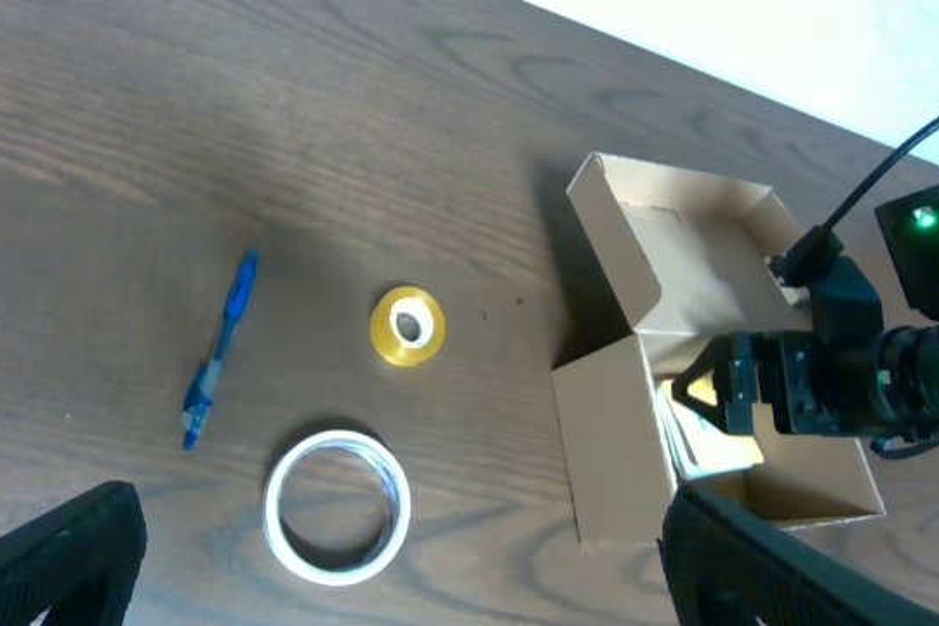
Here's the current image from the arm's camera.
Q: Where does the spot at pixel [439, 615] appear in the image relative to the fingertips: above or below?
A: In the image, the spot at pixel [439, 615] is below the fingertips.
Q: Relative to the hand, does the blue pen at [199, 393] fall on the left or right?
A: Confirmed: left.
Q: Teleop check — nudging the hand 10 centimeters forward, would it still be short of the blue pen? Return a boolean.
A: true
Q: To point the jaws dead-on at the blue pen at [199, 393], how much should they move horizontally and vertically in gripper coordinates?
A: Move the gripper 12.4 centimeters left and 12.8 centimeters down.
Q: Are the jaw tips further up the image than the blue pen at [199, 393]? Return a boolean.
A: False.
